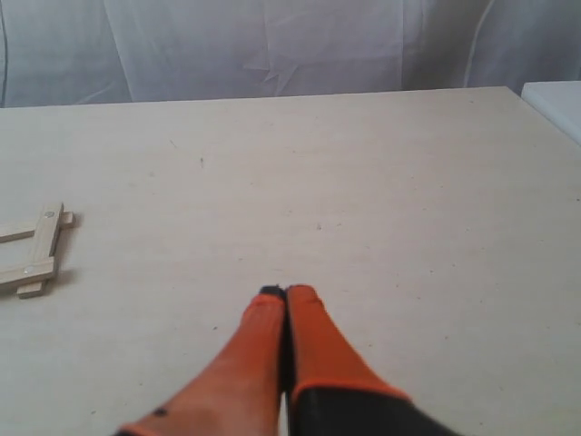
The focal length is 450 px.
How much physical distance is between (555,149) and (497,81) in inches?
12.04

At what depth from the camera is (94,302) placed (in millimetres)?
350

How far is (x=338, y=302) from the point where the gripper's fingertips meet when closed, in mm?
230

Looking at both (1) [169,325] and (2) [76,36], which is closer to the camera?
(1) [169,325]

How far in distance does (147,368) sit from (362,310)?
15.7 centimetres

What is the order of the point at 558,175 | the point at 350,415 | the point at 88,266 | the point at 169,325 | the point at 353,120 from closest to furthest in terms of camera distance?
1. the point at 350,415
2. the point at 169,325
3. the point at 88,266
4. the point at 558,175
5. the point at 353,120

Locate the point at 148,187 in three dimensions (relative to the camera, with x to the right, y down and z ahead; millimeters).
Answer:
(-151, -12, 481)

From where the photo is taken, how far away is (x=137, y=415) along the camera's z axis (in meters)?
0.276

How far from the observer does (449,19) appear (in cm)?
72.4

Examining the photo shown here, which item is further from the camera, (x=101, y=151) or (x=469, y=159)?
(x=101, y=151)

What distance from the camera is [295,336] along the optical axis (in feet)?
0.303

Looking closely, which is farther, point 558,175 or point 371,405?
point 558,175

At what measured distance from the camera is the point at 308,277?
1.198 feet

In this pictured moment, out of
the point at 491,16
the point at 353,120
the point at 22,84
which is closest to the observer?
the point at 353,120

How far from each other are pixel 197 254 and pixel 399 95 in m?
0.417

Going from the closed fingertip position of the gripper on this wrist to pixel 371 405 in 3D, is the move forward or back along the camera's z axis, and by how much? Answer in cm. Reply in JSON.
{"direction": "back", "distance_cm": 5.3}

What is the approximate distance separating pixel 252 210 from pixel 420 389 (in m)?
0.225

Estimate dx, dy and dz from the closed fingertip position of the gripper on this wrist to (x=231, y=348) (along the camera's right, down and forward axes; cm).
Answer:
(-1.0, -0.4, -3.6)

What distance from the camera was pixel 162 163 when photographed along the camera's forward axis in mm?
521

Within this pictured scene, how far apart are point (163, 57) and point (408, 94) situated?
1.346ft

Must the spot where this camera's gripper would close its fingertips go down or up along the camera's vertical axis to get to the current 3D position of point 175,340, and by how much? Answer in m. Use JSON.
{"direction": "down", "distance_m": 0.069}

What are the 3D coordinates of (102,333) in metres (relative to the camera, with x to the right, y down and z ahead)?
(-0.135, 0.098, 0.326)

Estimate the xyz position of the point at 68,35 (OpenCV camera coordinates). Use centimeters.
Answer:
(-36.4, -26.8, 74.5)

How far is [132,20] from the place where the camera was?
2.388 feet

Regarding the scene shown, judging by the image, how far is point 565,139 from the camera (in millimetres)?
538

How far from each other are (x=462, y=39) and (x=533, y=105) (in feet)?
0.620

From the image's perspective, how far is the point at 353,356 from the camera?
84 millimetres
